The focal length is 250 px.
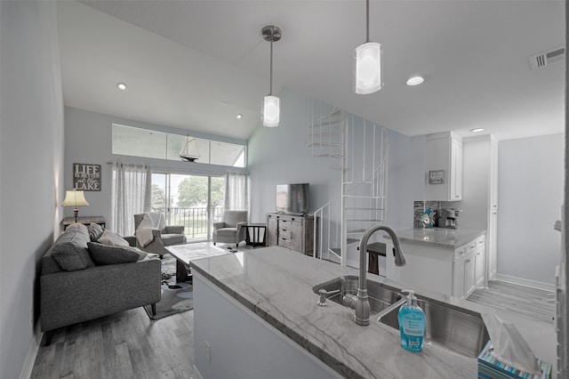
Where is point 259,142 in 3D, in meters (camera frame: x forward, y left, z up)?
(7.20, 0.73, 1.34)

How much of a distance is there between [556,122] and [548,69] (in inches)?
72.3

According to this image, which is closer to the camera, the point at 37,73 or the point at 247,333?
the point at 247,333

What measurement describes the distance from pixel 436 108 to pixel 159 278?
3.39 meters

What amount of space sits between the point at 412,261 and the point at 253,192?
5.18 meters

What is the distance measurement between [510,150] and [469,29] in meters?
3.49

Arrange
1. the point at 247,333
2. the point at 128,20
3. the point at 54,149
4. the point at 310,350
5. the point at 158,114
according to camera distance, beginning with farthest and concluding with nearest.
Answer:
the point at 158,114 > the point at 54,149 > the point at 128,20 > the point at 247,333 > the point at 310,350

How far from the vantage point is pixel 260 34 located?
1.51 m

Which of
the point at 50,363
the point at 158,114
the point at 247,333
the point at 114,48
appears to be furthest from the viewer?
the point at 158,114

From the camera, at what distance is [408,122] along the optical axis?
9.94 ft

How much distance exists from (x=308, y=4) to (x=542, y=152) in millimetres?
4251

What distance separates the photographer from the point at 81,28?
3846 millimetres

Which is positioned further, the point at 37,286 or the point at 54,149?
the point at 54,149

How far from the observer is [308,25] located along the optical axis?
1432mm

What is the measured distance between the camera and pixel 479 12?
1267mm

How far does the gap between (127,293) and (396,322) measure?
8.37 feet

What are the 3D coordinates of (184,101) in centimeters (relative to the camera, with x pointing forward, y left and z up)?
(568, 227, 198)

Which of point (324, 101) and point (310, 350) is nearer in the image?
point (310, 350)

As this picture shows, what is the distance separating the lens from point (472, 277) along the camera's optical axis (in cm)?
319

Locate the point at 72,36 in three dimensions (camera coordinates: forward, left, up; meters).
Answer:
(3.91, 3.31, 2.39)

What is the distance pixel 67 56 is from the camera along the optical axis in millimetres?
4227

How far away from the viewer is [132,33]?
4.03 meters

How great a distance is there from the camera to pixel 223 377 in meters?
1.42
